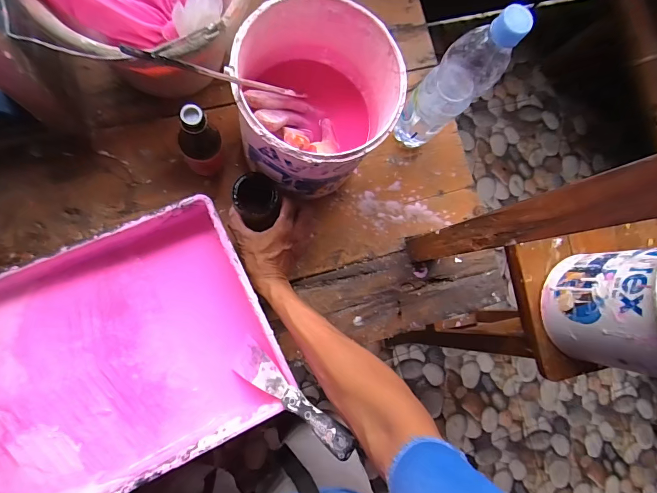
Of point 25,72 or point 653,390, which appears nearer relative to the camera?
point 25,72

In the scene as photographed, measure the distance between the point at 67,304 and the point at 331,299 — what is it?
13.44 inches

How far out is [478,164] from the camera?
146.0 centimetres

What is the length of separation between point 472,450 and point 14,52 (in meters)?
1.570

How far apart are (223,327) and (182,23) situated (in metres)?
0.352

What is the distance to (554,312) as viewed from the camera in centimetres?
58.8

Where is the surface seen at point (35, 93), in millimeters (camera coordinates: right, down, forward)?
(-310, -162, 377)

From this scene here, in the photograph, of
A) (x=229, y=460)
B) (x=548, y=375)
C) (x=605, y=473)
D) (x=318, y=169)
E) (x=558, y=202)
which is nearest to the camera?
(x=558, y=202)

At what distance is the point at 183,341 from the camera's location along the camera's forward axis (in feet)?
1.510

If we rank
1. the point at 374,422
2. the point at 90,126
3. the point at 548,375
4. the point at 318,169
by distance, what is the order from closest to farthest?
the point at 374,422 → the point at 318,169 → the point at 90,126 → the point at 548,375

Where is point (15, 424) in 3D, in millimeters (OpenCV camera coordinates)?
(-361, 205, 397)

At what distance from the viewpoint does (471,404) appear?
135.4 cm

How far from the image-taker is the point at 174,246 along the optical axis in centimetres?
47.2

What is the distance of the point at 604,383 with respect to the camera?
1.455 m

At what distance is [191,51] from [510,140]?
142.7 cm

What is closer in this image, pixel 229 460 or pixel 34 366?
pixel 34 366

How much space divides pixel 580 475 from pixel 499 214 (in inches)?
63.88

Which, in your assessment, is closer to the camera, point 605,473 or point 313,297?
point 313,297

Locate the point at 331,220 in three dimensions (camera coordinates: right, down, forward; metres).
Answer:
(0.004, -0.040, 0.554)

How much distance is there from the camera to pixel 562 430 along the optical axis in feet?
4.643

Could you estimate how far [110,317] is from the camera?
1.455ft

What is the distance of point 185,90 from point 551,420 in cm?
163.8

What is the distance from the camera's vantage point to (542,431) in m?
1.390
